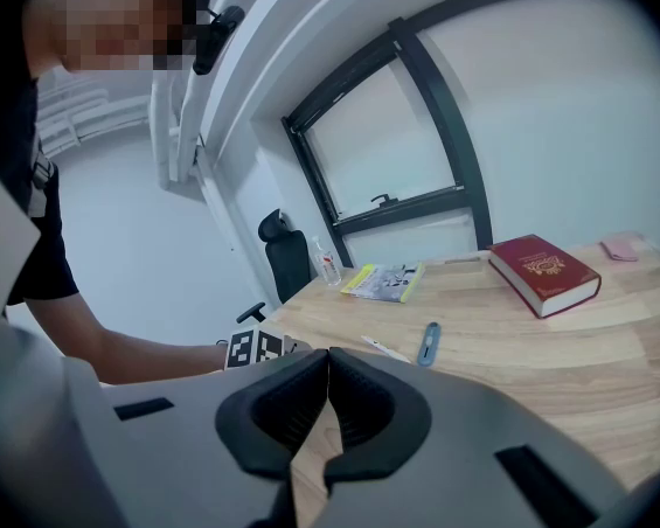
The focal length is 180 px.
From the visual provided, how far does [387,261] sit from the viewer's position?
1.203 metres

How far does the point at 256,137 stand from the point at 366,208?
2.830ft

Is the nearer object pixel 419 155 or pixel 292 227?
pixel 419 155

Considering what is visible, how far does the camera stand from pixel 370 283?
24.89 inches

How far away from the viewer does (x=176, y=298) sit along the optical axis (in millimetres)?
1257

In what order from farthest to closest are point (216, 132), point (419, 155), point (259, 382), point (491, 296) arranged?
point (216, 132) → point (419, 155) → point (491, 296) → point (259, 382)

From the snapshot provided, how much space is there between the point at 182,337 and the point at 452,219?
2.194 meters

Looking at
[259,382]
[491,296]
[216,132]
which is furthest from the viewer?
[216,132]

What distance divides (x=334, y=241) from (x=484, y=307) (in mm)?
1085

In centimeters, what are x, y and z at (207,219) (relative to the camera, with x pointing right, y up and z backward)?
(-121.7, 44.4, -150.9)

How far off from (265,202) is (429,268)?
3.680 ft

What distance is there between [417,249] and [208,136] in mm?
1826

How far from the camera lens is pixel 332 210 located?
1.246 meters

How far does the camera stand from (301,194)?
3.786 feet

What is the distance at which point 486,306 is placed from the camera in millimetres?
315

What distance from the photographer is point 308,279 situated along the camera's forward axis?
103.8 centimetres

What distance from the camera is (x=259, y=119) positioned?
3.088ft

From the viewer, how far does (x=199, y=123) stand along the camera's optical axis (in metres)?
0.834

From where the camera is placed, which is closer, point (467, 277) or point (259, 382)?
point (259, 382)

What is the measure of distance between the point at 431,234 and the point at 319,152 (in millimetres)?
920

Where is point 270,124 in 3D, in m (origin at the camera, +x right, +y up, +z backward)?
(-0.414, 0.972, -0.996)

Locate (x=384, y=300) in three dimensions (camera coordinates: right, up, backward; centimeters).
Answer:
(16.7, -11.3, -51.7)

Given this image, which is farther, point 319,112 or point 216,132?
point 216,132
